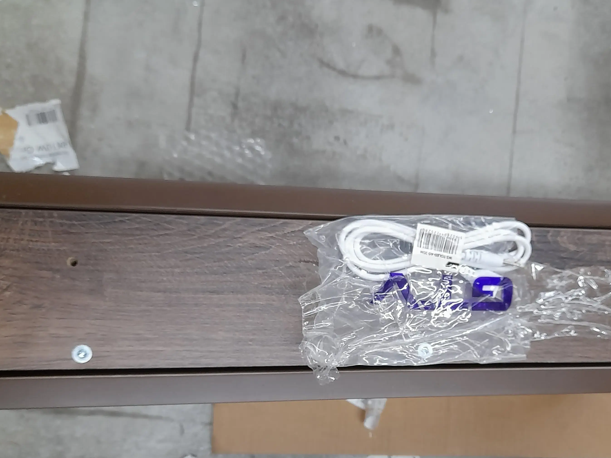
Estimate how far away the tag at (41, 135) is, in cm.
67.5
